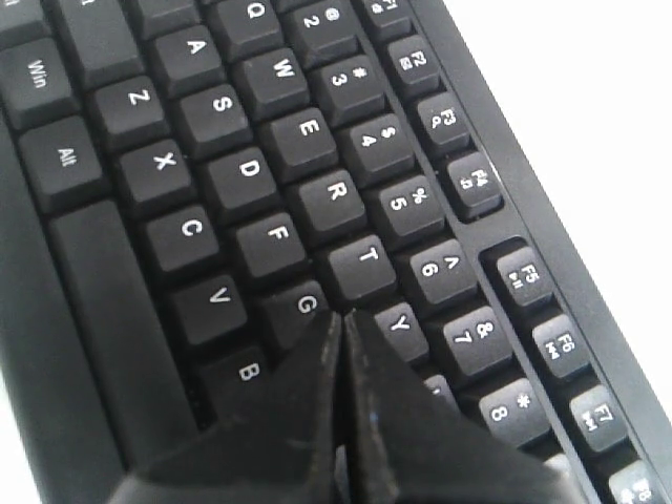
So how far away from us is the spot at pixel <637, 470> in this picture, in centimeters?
Approx. 12.4 cm.
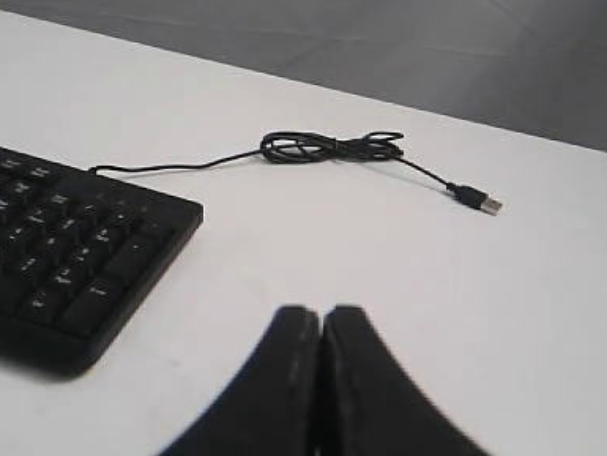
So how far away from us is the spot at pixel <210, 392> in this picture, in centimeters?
Approx. 34.5 cm.
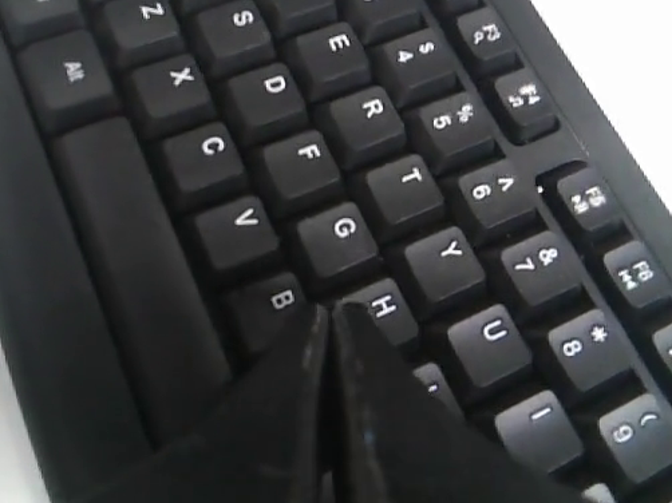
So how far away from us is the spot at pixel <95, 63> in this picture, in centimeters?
Approx. 14.4 cm.
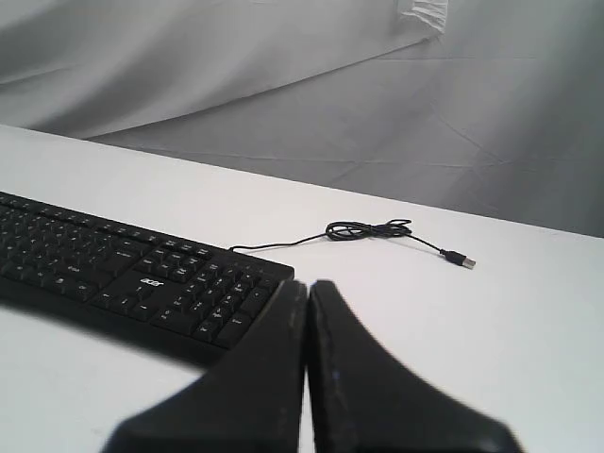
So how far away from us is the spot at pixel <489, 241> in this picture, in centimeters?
Approx. 54.4 cm.
